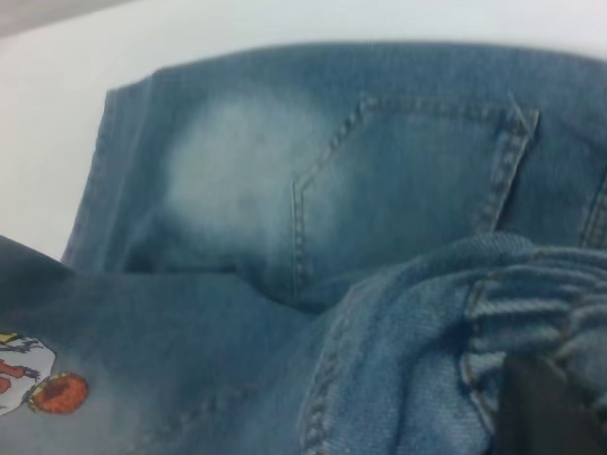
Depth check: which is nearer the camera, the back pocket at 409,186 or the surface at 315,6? the back pocket at 409,186
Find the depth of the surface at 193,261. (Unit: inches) 17.6 inches
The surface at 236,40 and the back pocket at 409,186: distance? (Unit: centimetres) 23.0 centimetres
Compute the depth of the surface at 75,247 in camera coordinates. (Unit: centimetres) 55.1 centimetres
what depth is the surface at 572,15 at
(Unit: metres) 0.340 metres
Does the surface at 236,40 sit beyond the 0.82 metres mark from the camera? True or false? false
